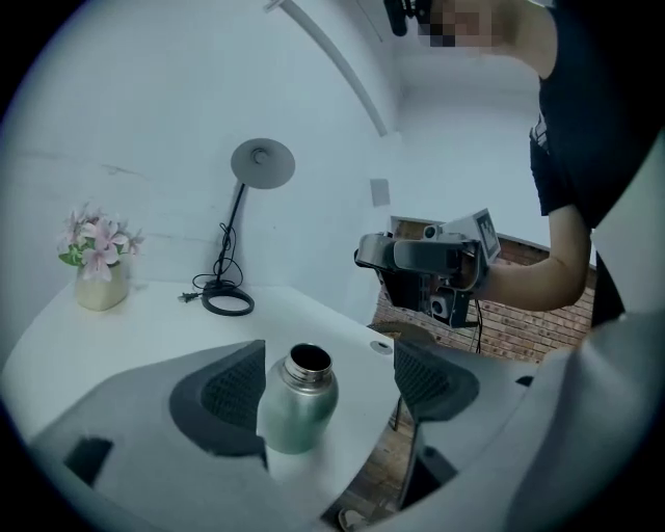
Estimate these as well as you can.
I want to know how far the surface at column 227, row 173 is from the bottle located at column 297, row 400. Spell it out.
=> Sixty-one centimetres.
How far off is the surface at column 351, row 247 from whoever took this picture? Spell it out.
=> One hundred fourteen centimetres.
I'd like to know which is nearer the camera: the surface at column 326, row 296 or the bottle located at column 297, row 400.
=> The bottle located at column 297, row 400.
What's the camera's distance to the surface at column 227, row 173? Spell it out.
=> Forty-two centimetres.
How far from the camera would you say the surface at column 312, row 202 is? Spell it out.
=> Seventy-five centimetres.
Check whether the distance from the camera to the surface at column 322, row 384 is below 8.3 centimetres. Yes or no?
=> No.
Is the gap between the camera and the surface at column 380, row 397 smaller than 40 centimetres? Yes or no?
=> Yes.
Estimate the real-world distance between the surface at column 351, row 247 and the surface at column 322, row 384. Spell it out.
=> One hundred six centimetres.
